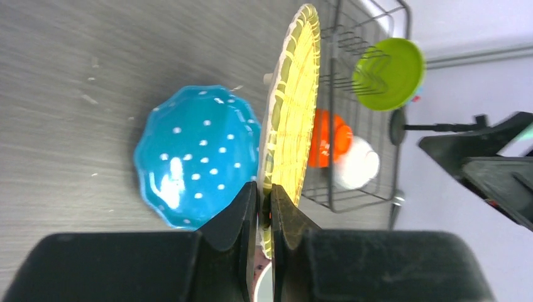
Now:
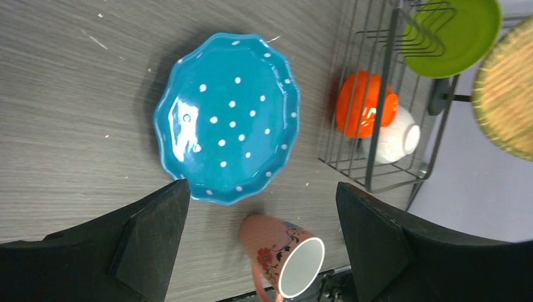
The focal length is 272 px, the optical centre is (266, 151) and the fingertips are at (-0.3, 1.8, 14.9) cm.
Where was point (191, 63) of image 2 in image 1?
[165, 110]
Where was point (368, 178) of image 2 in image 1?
[328, 198]
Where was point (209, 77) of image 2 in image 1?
[182, 121]
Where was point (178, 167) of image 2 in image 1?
[158, 199]
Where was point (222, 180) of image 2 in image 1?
[199, 210]
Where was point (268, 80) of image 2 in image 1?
[234, 121]
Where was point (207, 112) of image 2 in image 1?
[182, 150]
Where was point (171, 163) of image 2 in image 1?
[151, 196]
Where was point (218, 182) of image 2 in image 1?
[195, 212]
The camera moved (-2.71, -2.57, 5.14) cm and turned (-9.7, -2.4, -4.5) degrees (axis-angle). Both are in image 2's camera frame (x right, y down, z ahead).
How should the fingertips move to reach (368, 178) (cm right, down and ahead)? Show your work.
Match in image 1: (328, 198)
Lens distortion: small
With the camera's turn undone = (328, 198) rotated by (9.7, 2.4, 4.5) degrees = (337, 157)
Disparity in x = 337 − 368 = -31 px
Pixels from centre = 337 − 266 = 71 px
Depth = (focal length × move right − pixels from centre × move ahead) / disparity = (272 × (-2.71) − 71 × 5.14) / (-31) = (-737.12 − 364.94) / (-31) = -1102.06 / (-31) = 35.6 cm
Right of the camera = (x − centre x) × depth / focal length = (368 − 266) × 35.6 / 272 = 13.4 cm
Down from the camera = (y − centre y) × depth / focal length = (178 − 151) × 35.6 / 272 = 3.5 cm
From the fingertips = (right, down, depth) − fingertips = (13.4, 3.5, 35.6) − (-0.3, 1.8, 14.9) = (13.7, 1.7, 20.7) cm
Would closing now pinch that exact spot? no
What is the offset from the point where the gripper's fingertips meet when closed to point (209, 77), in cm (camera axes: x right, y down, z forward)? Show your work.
Match in image 1: (182, 121)
Lens distortion: small
With the camera's turn undone = (182, 121) rotated by (9.7, 2.4, 4.5) degrees = (196, 67)
Disparity in x = 196 − 209 = -13 px
Pixels from centre = 196 − 266 = -70 px
Depth = (focal length × move right − pixels from centre × move ahead) / disparity = (272 × (-2.71) − (-70) × 5.14) / (-13) = (-737.12 − (-359.8)) / (-13) = -377.32 / (-13) = 29.0 cm
Right of the camera = (x − centre x) × depth / focal length = (209 − 266) × 29.0 / 272 = -6.1 cm
Down from the camera = (y − centre y) × depth / focal length = (77 − 151) × 29.0 / 272 = -7.9 cm
From the fingertips = (right, down, depth) − fingertips = (-6.1, -7.9, 29.0) − (-0.3, 1.8, 14.9) = (-5.8, -9.7, 14.1) cm
Would closing now pinch that exact spot? no
